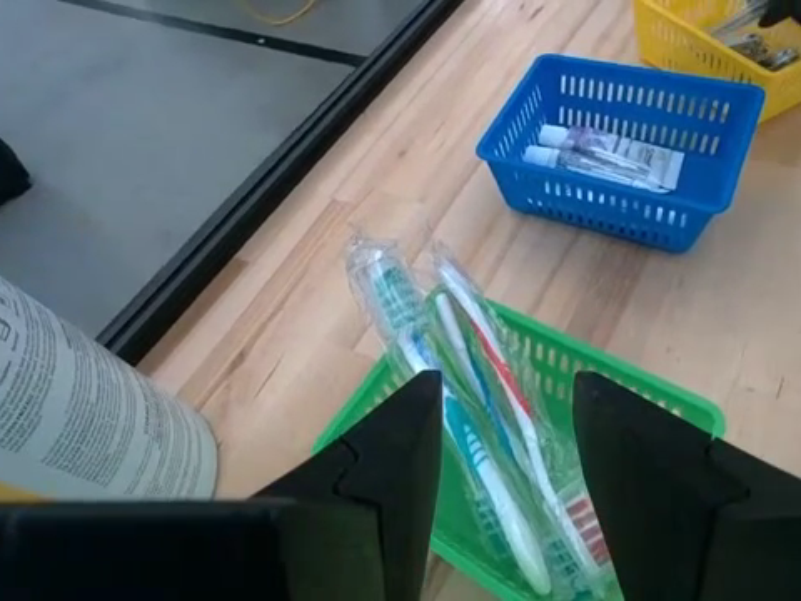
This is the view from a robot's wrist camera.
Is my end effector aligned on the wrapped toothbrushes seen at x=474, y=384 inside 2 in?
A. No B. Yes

A

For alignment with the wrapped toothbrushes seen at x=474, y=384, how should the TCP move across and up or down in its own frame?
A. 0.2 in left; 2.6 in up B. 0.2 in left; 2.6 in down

B

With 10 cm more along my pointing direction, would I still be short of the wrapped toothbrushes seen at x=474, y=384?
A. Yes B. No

A

